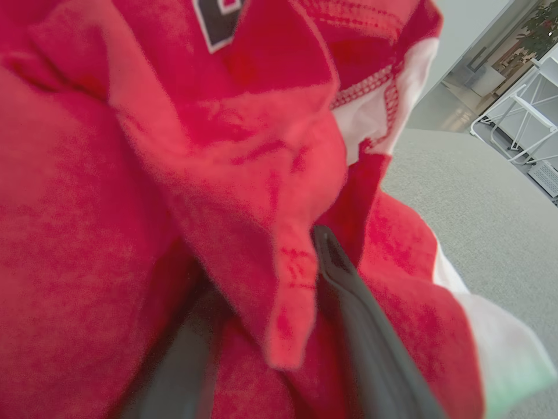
the point at (469, 92) depth value (m): 3.69
the point at (496, 120) depth value (m): 2.68
the point at (557, 149) depth value (m): 2.36
the point at (470, 92) depth value (m): 3.71
3D distance between the point at (469, 92) and the point at (557, 149) (m): 1.67
